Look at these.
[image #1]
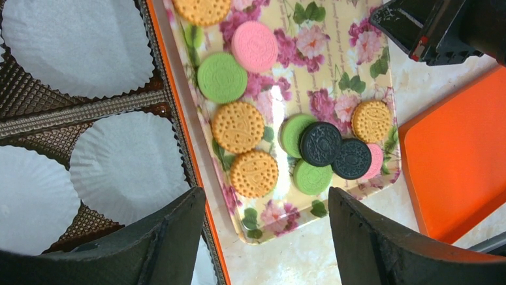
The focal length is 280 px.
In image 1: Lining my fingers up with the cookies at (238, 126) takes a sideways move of 26 millimetres left.
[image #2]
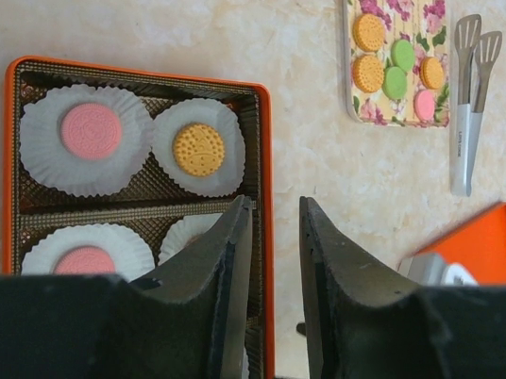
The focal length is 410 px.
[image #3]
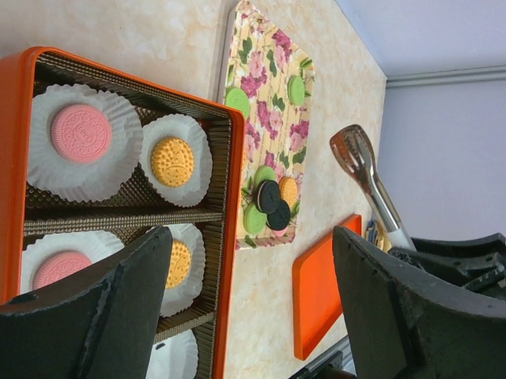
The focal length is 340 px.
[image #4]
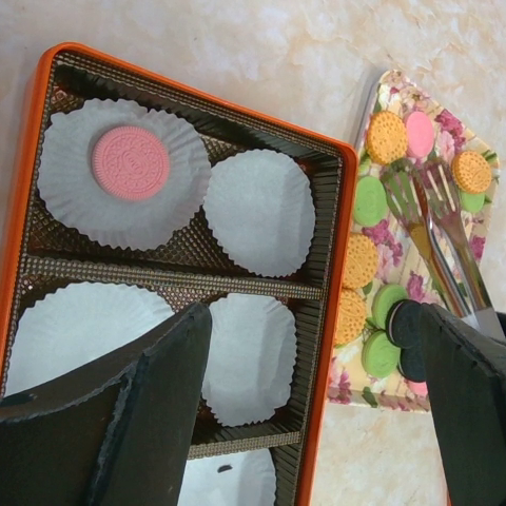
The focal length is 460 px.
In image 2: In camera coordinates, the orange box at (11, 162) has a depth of 248 millimetres.
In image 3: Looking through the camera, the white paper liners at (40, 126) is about 237 millimetres away.
